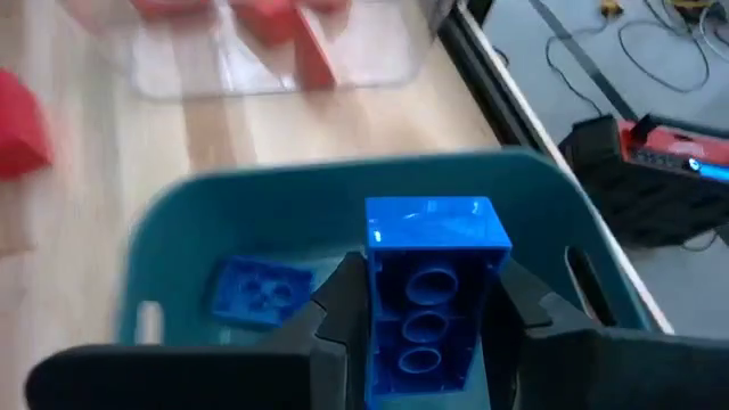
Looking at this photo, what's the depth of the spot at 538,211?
about 200 mm

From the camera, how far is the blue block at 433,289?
about 86 mm

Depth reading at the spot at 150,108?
about 266 mm

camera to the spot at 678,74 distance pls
about 1767 mm

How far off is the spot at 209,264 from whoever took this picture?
about 188 mm

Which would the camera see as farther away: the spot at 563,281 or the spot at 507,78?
the spot at 507,78

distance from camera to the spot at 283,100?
about 284 mm

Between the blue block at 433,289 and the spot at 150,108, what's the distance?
about 265 mm

